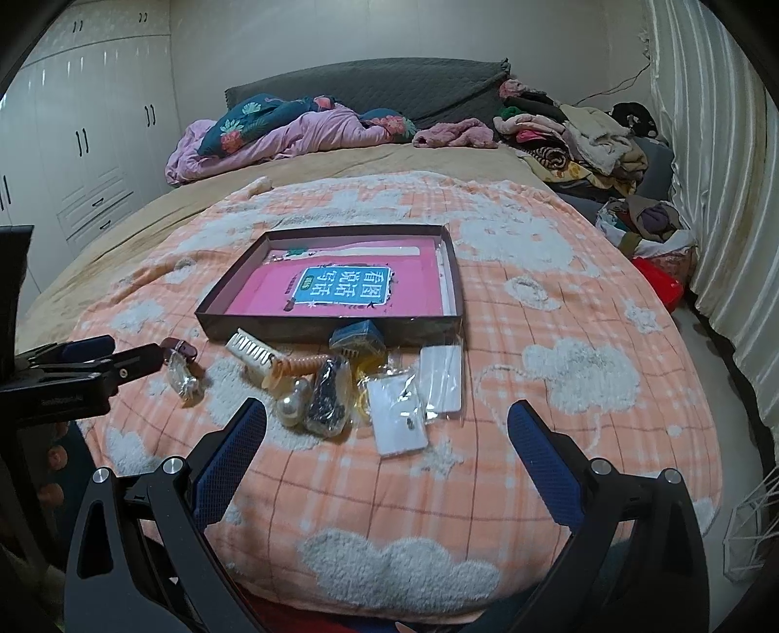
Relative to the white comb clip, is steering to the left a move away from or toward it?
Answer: toward
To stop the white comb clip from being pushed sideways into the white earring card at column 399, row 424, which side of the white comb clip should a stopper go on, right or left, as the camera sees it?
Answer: right
